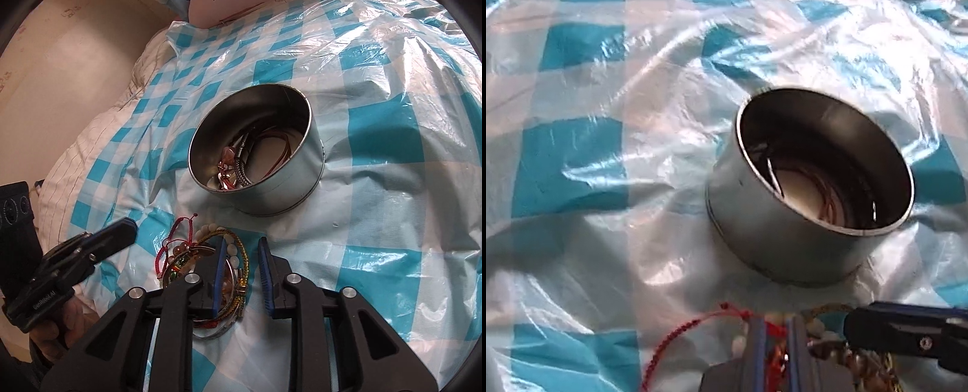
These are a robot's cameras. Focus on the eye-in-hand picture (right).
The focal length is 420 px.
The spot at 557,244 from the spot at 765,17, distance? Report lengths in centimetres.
27cm
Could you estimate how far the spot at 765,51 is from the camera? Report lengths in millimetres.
308mm
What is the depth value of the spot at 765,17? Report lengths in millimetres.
347mm
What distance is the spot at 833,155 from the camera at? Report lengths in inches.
10in
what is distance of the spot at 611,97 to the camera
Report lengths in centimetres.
23cm
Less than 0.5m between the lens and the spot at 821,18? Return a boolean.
true
